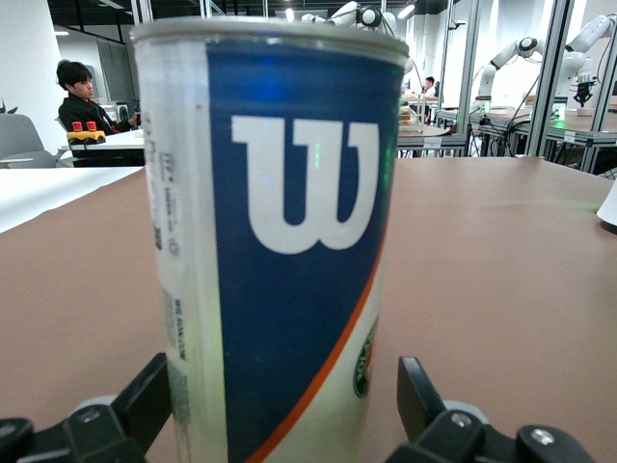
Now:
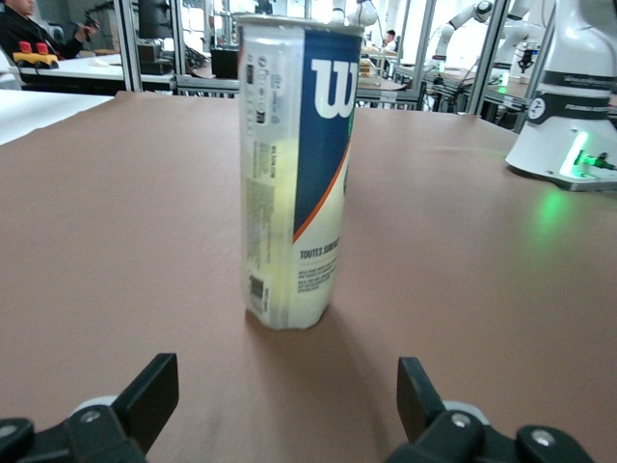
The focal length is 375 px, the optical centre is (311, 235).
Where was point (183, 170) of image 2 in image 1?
hidden
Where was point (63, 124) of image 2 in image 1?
[75, 203]
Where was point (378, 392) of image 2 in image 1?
out of view
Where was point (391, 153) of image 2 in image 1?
[442, 215]
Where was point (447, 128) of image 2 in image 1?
[507, 176]
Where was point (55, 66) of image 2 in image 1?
[102, 140]
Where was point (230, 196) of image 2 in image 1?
hidden
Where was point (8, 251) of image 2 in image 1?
out of view
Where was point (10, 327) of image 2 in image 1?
out of view
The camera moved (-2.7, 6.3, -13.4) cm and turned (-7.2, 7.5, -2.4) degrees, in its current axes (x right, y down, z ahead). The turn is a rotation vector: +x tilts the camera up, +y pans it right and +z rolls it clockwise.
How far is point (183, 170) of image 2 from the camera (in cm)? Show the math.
In image 1: hidden, so can't triangulate
Depth by eye ≈ 59.8 cm
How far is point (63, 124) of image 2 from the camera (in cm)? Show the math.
In image 1: (75, 203)
Lens distortion: small
Without the rotation = (75, 203) rotated by (7.2, -7.5, 2.4) degrees = (-4, 137)
Shift in x = -4 − 63 = -67 px
Pixels from centre = -4 − 311 = -315 px
Depth = (focal length × move right − pixels from centre × move ahead) ÷ shift = (375 × (-2.7) − (-315) × (-13.4)) ÷ (-67) = (-1012.5 − 4221) ÷ (-67) = -5233.5 ÷ (-67) = 78.1 cm
